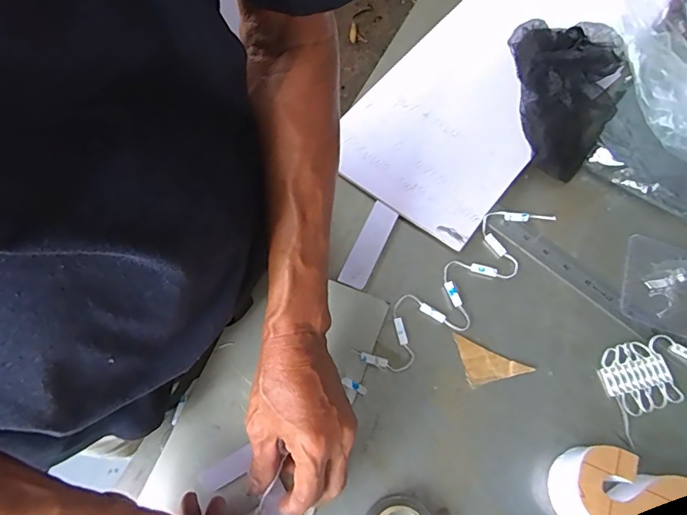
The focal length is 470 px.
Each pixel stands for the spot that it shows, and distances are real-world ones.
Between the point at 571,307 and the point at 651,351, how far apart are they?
3.19 inches

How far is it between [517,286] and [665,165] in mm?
246

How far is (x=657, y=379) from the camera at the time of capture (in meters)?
0.449

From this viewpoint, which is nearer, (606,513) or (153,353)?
(153,353)

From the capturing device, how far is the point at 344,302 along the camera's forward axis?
467 millimetres

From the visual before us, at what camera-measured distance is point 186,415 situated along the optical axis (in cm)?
42.1

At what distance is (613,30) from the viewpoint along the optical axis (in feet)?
1.881

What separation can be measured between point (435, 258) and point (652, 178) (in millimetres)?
256

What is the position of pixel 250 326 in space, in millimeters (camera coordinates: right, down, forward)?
(-88, 65, 444)

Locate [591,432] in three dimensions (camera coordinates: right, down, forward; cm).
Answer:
(22.5, 16.0, 43.0)

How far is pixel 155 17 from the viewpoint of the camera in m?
0.215

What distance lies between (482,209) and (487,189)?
0.027 metres

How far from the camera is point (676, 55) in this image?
22.40 inches

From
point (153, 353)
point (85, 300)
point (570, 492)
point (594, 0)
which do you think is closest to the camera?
point (85, 300)

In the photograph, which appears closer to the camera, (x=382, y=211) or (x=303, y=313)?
(x=303, y=313)

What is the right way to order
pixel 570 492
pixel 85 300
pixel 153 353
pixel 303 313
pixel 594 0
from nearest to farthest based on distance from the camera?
pixel 85 300 < pixel 153 353 < pixel 303 313 < pixel 570 492 < pixel 594 0

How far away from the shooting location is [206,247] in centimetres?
29.3

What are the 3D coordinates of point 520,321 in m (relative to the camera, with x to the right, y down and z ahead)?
(0.176, 0.064, 0.471)

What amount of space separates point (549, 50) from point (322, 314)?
42.3 cm

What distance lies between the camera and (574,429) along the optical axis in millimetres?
432

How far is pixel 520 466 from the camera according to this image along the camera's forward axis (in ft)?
1.380

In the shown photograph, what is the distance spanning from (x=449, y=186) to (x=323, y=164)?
21.4 centimetres

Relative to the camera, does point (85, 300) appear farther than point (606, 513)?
No
